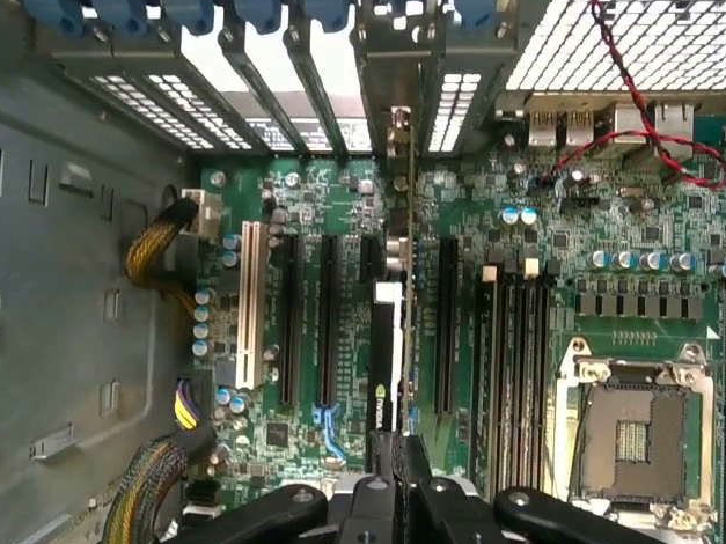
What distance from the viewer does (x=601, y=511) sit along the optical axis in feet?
0.738

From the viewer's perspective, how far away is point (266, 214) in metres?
0.247

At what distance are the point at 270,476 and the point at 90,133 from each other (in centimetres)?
18.4

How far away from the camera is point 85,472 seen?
17.5cm

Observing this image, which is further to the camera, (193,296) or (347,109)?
(193,296)

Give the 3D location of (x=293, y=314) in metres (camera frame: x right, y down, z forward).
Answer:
(-0.037, 0.022, 0.242)

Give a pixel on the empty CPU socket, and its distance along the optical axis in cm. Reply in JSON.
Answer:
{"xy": [632, 439], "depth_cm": 22.7}

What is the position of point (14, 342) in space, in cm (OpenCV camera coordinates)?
(-11.0, 2.2, 14.1)

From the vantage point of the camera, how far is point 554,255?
0.772 ft

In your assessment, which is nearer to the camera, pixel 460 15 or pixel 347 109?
pixel 460 15

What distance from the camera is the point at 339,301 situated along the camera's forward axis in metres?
0.241

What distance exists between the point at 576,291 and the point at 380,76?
0.498ft

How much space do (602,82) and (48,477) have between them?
0.264 meters

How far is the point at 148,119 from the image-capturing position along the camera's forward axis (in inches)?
7.71

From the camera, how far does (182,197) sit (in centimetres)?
22.6

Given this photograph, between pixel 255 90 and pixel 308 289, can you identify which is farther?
pixel 308 289

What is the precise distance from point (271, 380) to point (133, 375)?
6.8cm

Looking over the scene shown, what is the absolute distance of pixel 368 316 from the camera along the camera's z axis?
0.240 meters

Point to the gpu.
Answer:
(397, 352)
